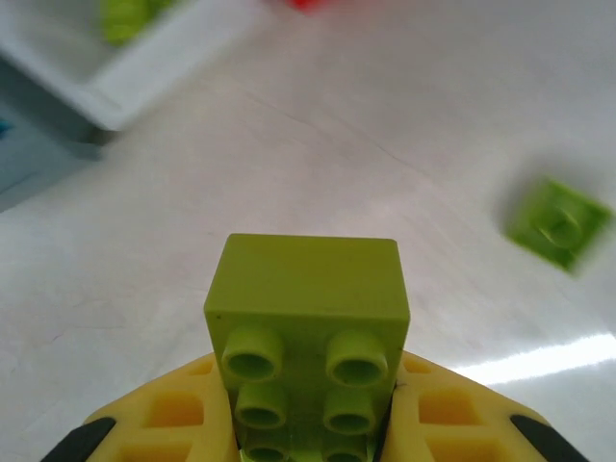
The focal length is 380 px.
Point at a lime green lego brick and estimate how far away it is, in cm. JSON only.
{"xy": [306, 313], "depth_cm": 5.8}
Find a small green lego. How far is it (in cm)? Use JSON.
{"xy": [556, 223], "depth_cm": 16.1}
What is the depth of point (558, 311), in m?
0.184
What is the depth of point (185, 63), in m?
0.200
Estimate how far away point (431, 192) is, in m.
0.197
